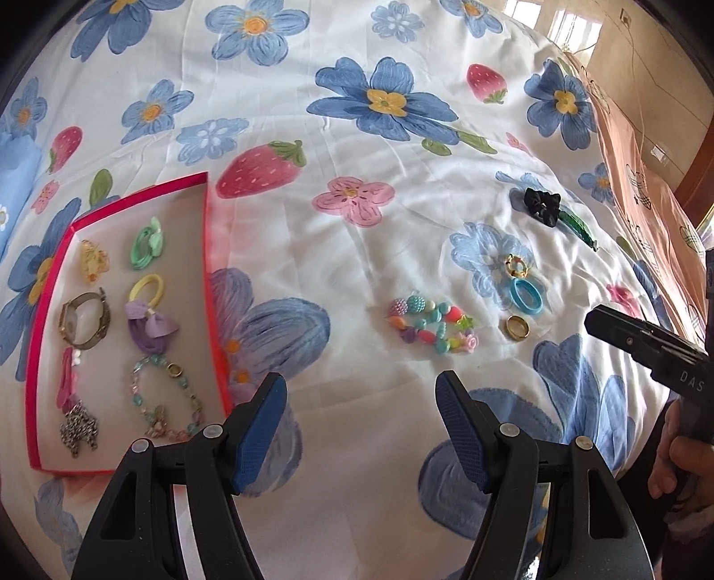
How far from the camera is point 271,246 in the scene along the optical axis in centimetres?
22.8

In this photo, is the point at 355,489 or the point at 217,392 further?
the point at 217,392

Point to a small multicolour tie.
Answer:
[516,266]

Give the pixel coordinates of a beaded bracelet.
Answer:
[433,326]

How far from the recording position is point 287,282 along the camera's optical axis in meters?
0.207

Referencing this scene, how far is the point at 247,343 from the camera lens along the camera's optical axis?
17.5cm

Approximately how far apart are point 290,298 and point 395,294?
0.079 metres

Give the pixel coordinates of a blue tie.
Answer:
(525, 297)

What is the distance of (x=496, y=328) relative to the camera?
0.661 feet

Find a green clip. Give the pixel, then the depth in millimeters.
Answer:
[580, 228], 304 millimeters

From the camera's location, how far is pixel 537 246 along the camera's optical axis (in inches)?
10.73

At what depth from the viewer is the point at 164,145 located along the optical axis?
0.905 ft

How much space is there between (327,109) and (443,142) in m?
0.199

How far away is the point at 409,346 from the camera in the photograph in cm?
18.5

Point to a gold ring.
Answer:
(518,328)

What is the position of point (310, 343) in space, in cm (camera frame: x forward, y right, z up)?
(17.8, -3.4, -2.5)

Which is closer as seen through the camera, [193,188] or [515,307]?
[515,307]

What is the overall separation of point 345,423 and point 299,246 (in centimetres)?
15.1

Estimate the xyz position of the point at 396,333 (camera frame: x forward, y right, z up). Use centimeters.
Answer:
(19.1, 2.4, -1.9)

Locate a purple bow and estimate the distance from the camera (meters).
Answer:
[150,324], 0.155 meters

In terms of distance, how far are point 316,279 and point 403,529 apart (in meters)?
0.183

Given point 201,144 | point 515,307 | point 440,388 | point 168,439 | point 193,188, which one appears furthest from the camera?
point 201,144

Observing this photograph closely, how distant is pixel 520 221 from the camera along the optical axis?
292mm
